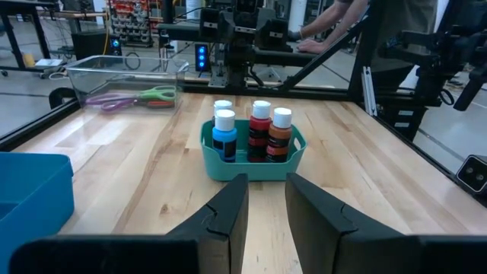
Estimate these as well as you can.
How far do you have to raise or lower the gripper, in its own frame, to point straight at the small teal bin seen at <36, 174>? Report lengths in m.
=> 0.080 down
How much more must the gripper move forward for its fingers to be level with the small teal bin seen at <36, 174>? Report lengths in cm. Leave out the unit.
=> 15.4
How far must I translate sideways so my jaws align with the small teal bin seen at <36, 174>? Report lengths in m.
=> 0.254 to the left
